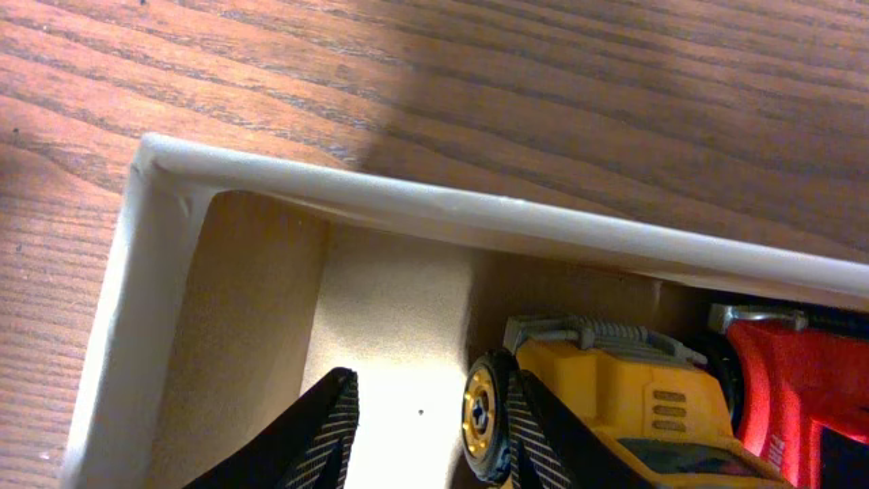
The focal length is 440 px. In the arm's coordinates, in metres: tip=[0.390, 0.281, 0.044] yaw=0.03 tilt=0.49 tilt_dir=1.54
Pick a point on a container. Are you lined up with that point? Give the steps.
Container: pixel (321, 276)
Spot straight below the gripper: (425, 357)
Offset right in the picture ≈ -0.035 m
Offset up in the picture ≈ 0.026 m
Picture right, in the arm's axes = (cos(yaw), sin(yaw)) = (cos(0.03), sin(0.03)) = (1.000, 0.030)
Picture up, in the arm's axes = (-sin(yaw), cos(yaw)) = (-0.030, 1.000)
Move = offset right * picture right + offset up * picture up = -0.035 * (1.000, 0.030) + 0.026 * (-0.030, 1.000) = (-0.036, 0.025) m
New position = tip + move = (0.390, 0.281) + (-0.036, 0.025) = (0.354, 0.306) m
Length of the move = sqrt((-0.036)^2 + 0.025^2) = 0.044 m
Lined up (within 0.02 m)? 0.044 >= 0.02, so no
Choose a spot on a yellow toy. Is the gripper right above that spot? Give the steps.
Yellow toy: pixel (595, 409)
Spot straight below the gripper: (425, 357)
Offset right in the picture ≈ 0.035 m
Offset up in the picture ≈ -0.001 m
Picture right, in the arm's axes = (cos(yaw), sin(yaw)) = (cos(0.03), sin(0.03)) = (1.000, 0.030)
Picture up, in the arm's axes = (-sin(yaw), cos(yaw)) = (-0.030, 1.000)
Move = offset right * picture right + offset up * picture up = 0.035 * (1.000, 0.030) + (-0.001) * (-0.030, 1.000) = (0.035, 0.000) m
New position = tip + move = (0.390, 0.281) + (0.035, 0.000) = (0.425, 0.281) m
Length of the move = sqrt(0.035^2 + 0.000^2) = 0.035 m
Lined up (within 0.02 m)? 0.035 >= 0.02, so no
